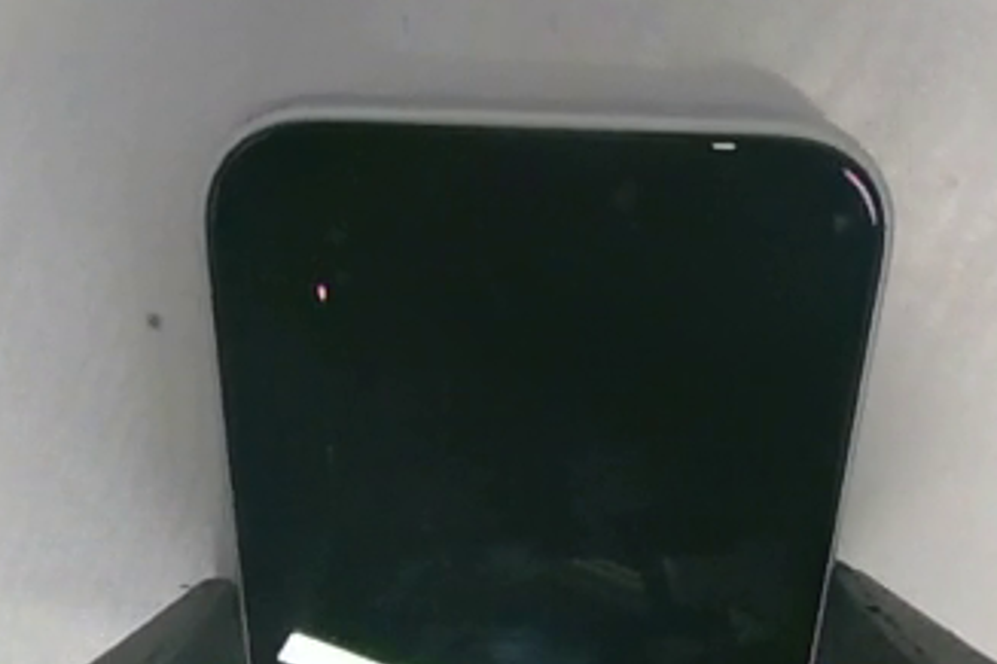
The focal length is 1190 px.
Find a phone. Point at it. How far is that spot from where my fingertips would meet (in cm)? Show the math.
Where the fingertips would meet: at (535, 598), depth ≈ 14.9 cm
Phone: at (547, 357), depth ≈ 12.4 cm
Forward = object depth - fingertip depth = 12.4 - 14.9 = -2.5 cm
Right of the fingertips ≈ 0.1 cm
Down from the fingertips ≈ -2.8 cm
Total distance = √(forward² + right² + down²) = √((-2.5)² + 0.1² + (-2.8)²) = 3.8 cm
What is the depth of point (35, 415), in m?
0.138
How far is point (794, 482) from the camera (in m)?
0.132
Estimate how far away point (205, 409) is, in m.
0.139
